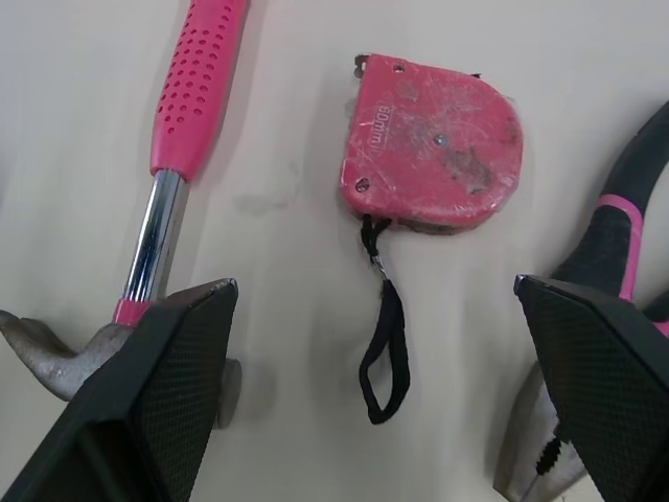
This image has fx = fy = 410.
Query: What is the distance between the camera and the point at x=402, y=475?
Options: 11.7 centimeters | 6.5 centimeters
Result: 11.7 centimeters
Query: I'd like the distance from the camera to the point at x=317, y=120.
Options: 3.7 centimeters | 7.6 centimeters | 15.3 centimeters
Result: 15.3 centimeters
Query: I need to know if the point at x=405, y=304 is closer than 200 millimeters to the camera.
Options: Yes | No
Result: Yes
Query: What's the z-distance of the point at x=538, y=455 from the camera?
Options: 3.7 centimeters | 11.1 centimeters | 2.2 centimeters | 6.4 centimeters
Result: 11.1 centimeters
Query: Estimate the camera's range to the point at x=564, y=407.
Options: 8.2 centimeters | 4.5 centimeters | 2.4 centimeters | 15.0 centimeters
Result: 8.2 centimeters
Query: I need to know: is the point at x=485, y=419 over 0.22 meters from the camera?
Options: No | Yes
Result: No
